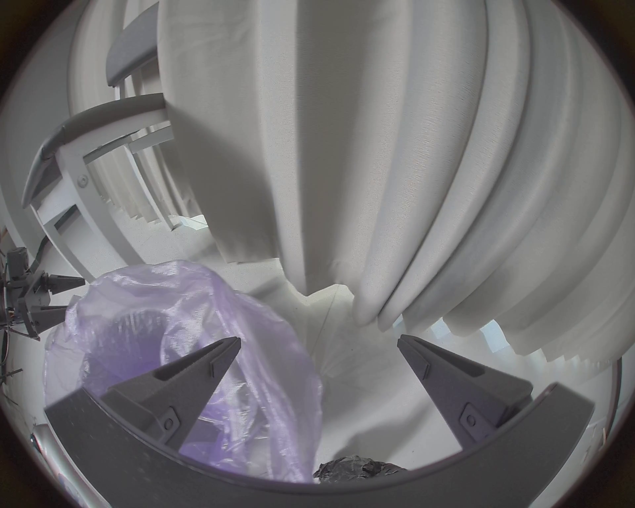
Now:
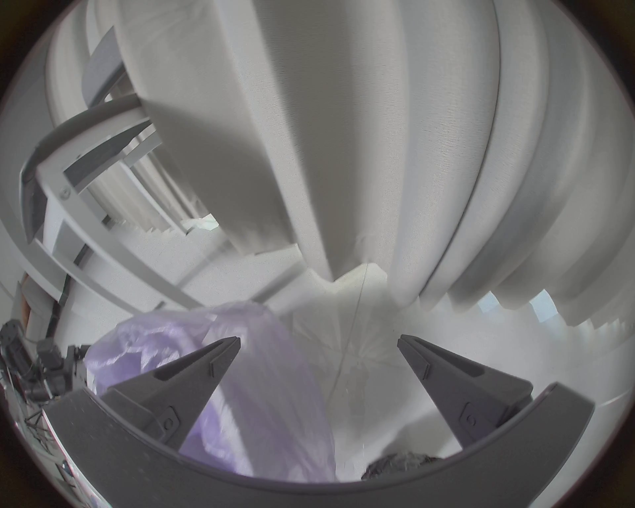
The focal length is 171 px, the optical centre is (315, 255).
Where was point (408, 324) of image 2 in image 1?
[365, 344]
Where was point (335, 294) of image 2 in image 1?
[306, 308]
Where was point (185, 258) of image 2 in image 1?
[167, 253]
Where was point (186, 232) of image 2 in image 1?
[171, 227]
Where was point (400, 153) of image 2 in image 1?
[376, 204]
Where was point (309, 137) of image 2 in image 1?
[307, 181]
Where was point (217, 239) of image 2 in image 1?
[201, 242]
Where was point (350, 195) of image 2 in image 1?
[332, 229]
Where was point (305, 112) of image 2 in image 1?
[309, 163]
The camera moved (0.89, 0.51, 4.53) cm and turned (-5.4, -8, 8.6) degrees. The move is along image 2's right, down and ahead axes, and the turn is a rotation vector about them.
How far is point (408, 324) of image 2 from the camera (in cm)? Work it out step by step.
In image 1: (365, 344)
Lens distortion: too large to triangulate
Estimated depth: about 28.4 cm
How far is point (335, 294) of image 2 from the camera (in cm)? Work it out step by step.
In image 1: (306, 308)
Lens distortion: small
Corrected for the turn = (306, 308) rotated by (5.4, 8, -8.6) degrees = (336, 290)
Parallax in y = 290 - 294 = -4 px, too small to triangulate
Estimated depth: about 35.2 cm
